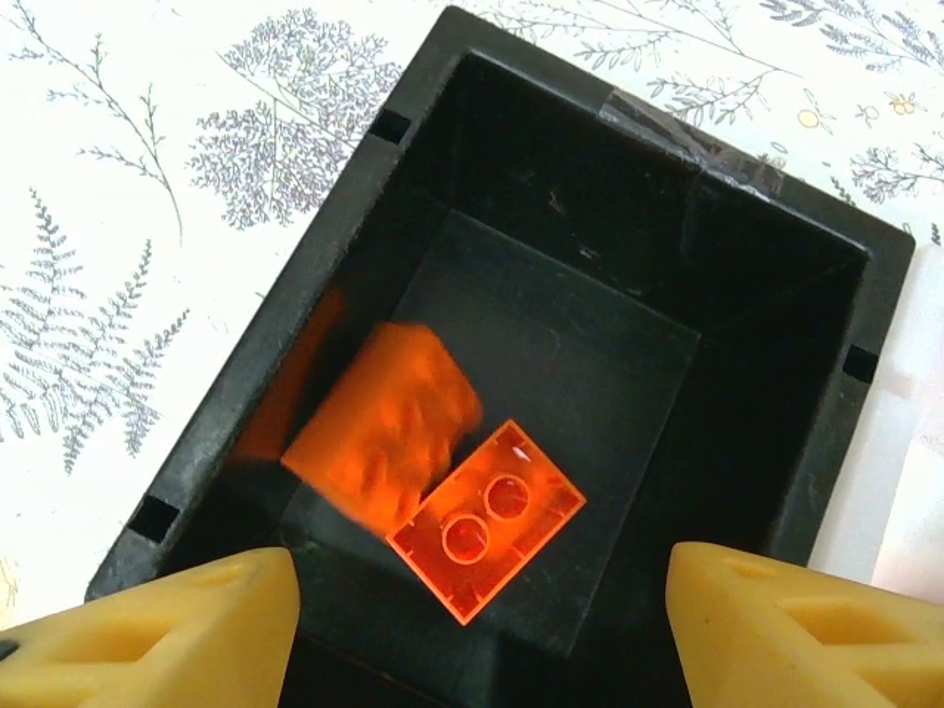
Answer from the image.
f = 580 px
Operator: How do I get my jaws over to the black bin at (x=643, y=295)? Need all three directions.
Robot: right 5.7cm, then up 0.7cm, then forward 11.6cm
Operator: Report the distance the orange lego at (x=506, y=500) lies ahead of the fingertips along the gripper's heading.
Robot: 5.9cm
Operator: What's the horizontal offset of the orange lego at (x=506, y=500) from the tool tip in this view?
Robot: right 0.8cm
